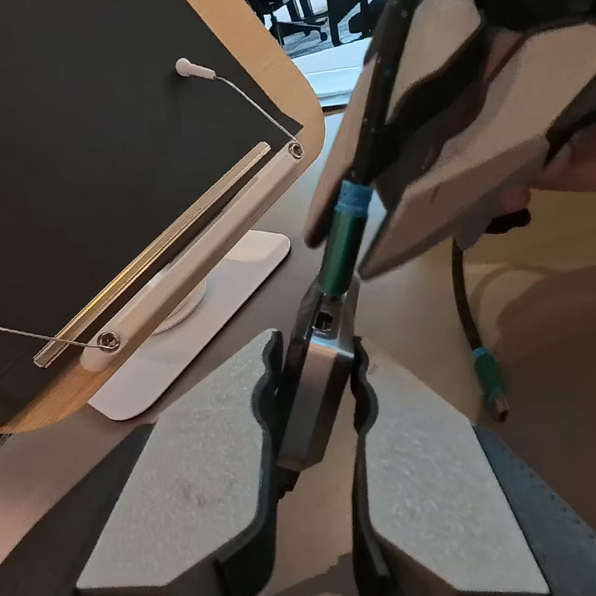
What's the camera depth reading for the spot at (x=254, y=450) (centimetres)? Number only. 8.4
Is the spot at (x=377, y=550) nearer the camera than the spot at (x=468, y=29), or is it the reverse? spot at (x=377, y=550)
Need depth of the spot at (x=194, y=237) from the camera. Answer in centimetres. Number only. 30.1
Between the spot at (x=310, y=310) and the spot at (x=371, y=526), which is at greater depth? spot at (x=310, y=310)
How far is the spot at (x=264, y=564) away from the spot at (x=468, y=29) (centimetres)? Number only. 17.2
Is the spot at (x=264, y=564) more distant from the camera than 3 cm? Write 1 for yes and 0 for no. 1
